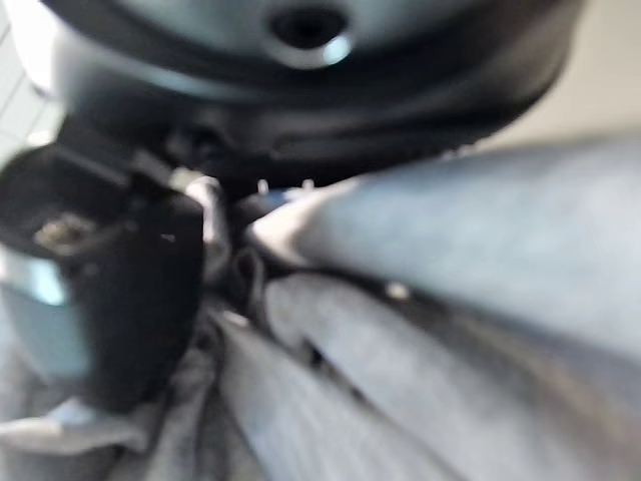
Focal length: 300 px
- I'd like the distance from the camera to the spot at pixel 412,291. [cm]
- approx. 7 cm
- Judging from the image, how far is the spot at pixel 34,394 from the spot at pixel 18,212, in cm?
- approx. 4 cm
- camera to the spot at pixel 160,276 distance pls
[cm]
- approx. 6 cm
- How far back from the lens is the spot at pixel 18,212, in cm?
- approx. 5 cm
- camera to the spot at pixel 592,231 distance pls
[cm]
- approx. 4 cm
